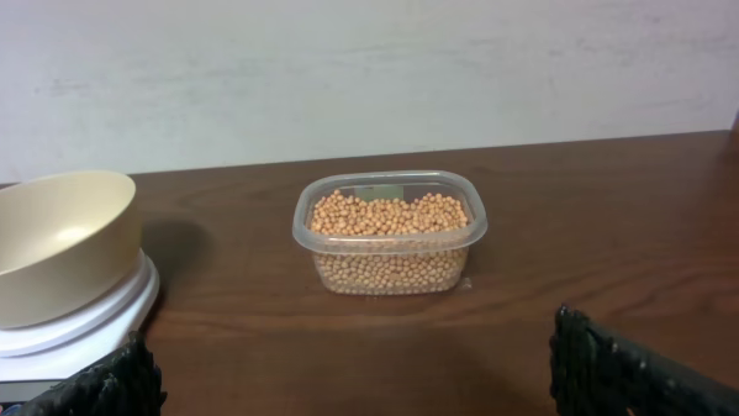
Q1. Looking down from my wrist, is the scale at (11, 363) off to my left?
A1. yes

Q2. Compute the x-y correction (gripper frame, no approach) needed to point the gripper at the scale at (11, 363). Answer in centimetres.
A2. It's 24.4 centimetres left and 14.7 centimetres down.

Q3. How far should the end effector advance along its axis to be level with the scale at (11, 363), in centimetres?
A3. 14.9 centimetres in the pointing direction.

